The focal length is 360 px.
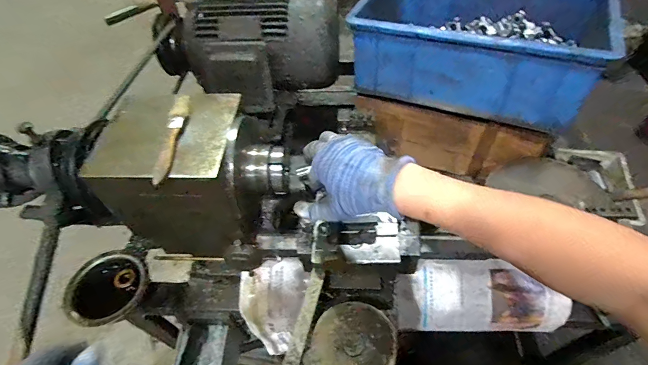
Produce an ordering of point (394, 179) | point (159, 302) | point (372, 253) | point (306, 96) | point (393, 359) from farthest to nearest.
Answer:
1. point (306, 96)
2. point (159, 302)
3. point (372, 253)
4. point (393, 359)
5. point (394, 179)

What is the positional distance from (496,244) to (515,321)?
360 millimetres

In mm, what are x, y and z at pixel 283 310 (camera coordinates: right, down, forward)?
(-71, 227, 627)

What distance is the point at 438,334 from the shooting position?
59.7 centimetres

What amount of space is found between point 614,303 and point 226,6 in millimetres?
741

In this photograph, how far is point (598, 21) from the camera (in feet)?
2.164

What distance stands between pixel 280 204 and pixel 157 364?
1.041m

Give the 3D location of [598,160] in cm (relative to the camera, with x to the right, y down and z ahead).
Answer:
(57.0, -4.6, 72.6)

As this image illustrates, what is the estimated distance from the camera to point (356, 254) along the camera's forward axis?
45.1cm

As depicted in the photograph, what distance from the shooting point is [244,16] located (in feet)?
2.255

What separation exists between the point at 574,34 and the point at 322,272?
67.8 cm

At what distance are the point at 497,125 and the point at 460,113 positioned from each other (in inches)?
2.70

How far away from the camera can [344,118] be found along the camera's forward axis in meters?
0.640

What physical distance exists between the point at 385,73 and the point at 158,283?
22.39 inches

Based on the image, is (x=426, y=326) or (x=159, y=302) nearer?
(x=426, y=326)

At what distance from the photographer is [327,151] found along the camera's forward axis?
1.204 feet

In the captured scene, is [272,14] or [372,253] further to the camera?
[272,14]

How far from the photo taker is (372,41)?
1.981ft

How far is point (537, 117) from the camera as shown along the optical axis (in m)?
0.573

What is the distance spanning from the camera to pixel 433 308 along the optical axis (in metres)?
0.583

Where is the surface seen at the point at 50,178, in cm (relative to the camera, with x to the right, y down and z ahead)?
(-38.2, -0.5, 51.0)

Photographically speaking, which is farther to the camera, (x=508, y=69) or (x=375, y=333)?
(x=508, y=69)

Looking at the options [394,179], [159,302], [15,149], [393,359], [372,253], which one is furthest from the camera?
[159,302]
